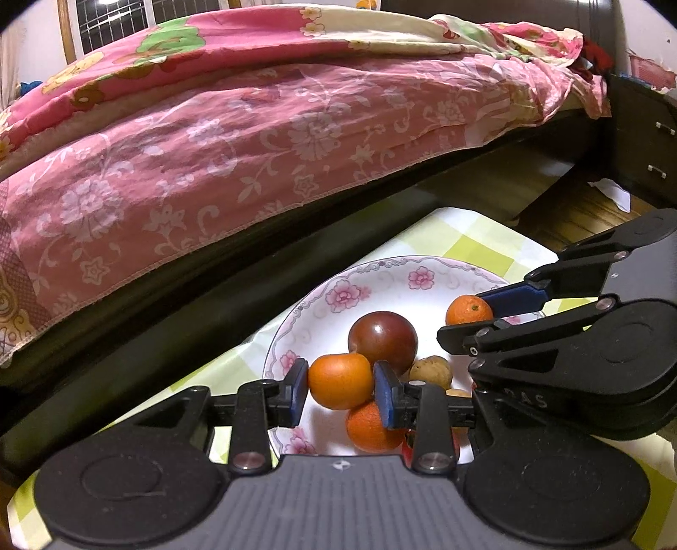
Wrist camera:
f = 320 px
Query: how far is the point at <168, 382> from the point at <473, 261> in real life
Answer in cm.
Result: Approx. 27.0 cm
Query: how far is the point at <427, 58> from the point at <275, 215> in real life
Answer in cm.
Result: Approx. 25.1 cm
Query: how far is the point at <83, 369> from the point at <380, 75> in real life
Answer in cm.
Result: Approx. 32.7 cm
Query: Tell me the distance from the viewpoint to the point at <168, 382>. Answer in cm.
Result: Approx. 20.5 cm
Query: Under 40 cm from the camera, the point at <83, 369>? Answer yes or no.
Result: Yes
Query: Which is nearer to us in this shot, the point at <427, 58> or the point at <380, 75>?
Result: The point at <380, 75>
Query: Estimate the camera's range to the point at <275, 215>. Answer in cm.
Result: Approx. 21.9 cm
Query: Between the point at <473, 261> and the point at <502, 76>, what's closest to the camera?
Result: The point at <473, 261>
